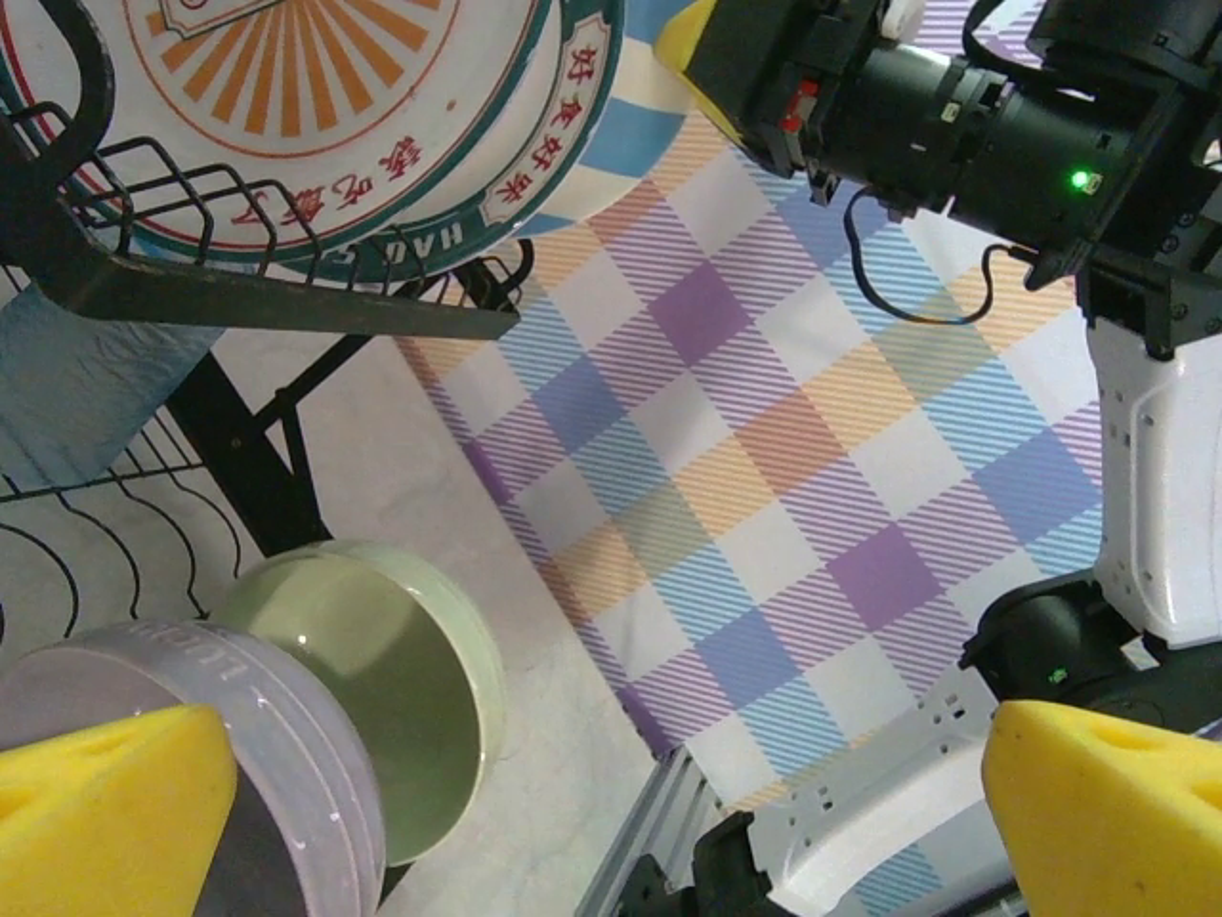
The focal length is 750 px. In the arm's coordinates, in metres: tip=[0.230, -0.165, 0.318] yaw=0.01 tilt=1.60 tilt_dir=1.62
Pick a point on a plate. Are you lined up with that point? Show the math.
Plate: at (350, 100)
Where the gripper would land, going straight down: below the picture
Offset right in the picture: about -0.114 m
Offset up in the picture: about 0.191 m
Picture right, in the arm's axes = (cos(yaw), sin(yaw)) = (cos(0.01), sin(0.01)) = (1.000, 0.010)
Picture up, in the arm's axes = (-sin(yaw), cos(yaw)) = (-0.010, 1.000)
Move = offset right * picture right + offset up * picture up = -0.114 * (1.000, 0.010) + 0.191 * (-0.010, 1.000) = (-0.116, 0.190) m
Goal = tip + move = (0.230, -0.165) + (-0.116, 0.190) = (0.114, 0.025) m
Length of the move = sqrt((-0.116)^2 + 0.190^2) = 0.223 m
Lined up (within 0.02 m)? 0.223 >= 0.02, so no
